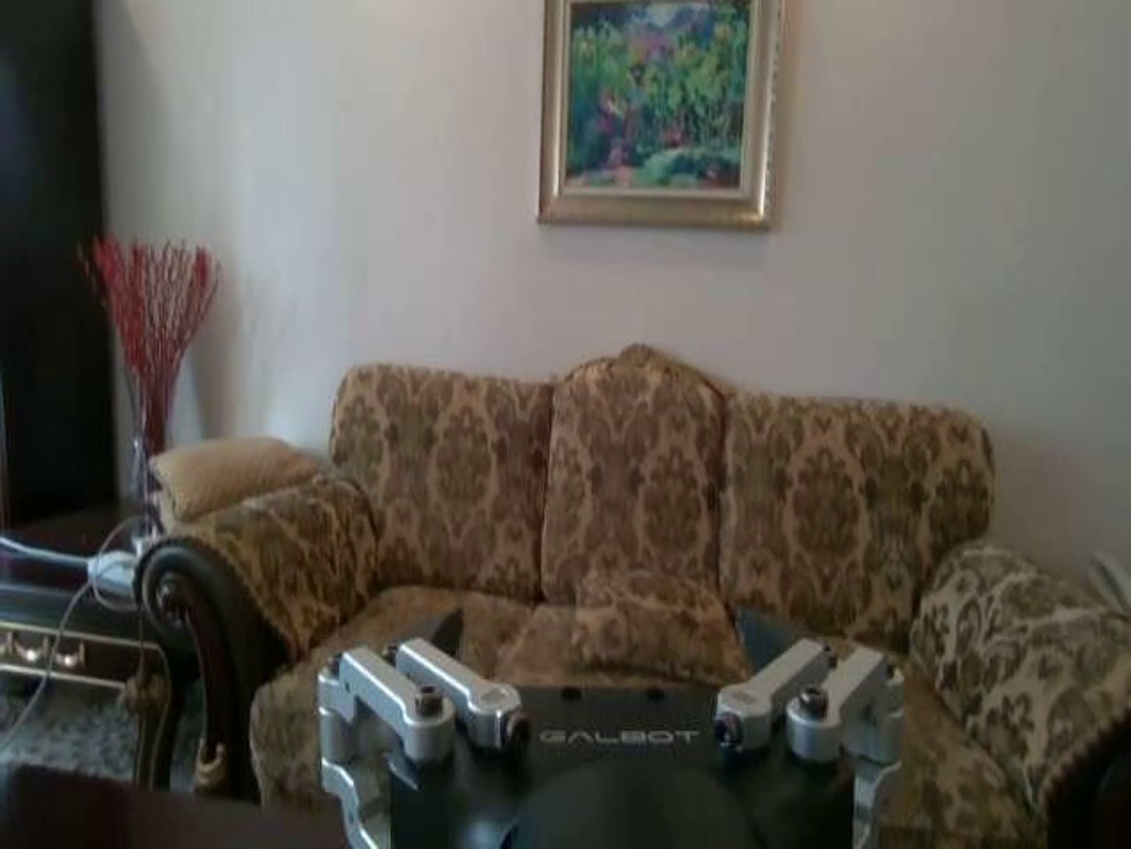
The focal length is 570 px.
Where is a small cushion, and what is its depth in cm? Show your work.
Position in the image: (642, 619)
Endpoints: (658, 673), (671, 574)
Apparent span = sqrt((671 - 658)^2 + (673 - 574)^2) = 100 px
Actual span: about 23.7 cm
Distance = focal length * actual span / apparent span = 570 * 23.7 / 100 = 135.1 cm
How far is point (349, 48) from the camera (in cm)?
211.4
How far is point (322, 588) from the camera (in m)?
1.559
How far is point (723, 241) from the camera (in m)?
1.991
